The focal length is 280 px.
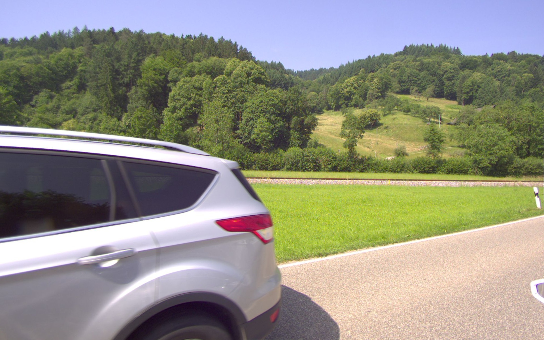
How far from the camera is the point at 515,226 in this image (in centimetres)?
823

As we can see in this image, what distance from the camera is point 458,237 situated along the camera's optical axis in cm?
682

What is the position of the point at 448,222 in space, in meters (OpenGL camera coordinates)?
(5.45, -1.51, -8.71)

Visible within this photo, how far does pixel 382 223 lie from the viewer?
967 centimetres

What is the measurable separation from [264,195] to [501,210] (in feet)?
47.7

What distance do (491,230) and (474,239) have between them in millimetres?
1743

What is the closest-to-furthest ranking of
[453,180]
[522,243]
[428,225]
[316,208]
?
1. [316,208]
2. [522,243]
3. [428,225]
4. [453,180]

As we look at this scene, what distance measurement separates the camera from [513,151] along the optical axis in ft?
240

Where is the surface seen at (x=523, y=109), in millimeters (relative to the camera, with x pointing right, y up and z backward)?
(61482, 14818, -68769)

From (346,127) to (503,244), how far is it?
2627 inches

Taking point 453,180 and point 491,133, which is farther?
point 491,133

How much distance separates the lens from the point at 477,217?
985cm

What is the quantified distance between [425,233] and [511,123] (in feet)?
298

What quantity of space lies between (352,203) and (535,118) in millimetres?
83727

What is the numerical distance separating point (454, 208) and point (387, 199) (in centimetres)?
374

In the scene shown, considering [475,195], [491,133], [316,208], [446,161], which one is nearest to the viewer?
[316,208]

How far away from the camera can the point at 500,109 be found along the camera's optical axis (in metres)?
68.8

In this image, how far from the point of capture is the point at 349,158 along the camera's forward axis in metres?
71.9

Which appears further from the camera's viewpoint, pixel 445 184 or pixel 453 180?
pixel 453 180

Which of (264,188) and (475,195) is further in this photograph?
(475,195)

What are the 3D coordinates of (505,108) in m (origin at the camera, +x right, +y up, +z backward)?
(57.34, 15.22, -69.11)

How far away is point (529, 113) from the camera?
7274 centimetres

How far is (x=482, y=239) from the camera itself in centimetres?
656
